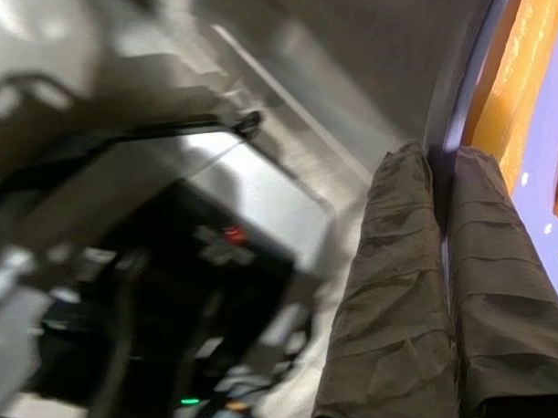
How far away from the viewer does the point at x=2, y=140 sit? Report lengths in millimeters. The range from the camera to the point at x=2, y=140 is 1028 millimeters.
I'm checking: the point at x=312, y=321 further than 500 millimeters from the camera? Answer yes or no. Yes.
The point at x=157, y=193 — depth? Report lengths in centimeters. Relative to the camera, the point at x=157, y=193 sits at a depth of 91.3 centimeters.
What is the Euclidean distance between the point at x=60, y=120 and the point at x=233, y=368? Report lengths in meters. The straight-line distance between the point at x=60, y=120 and the point at x=233, y=368 is 0.503 meters.
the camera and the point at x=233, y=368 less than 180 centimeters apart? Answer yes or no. Yes.
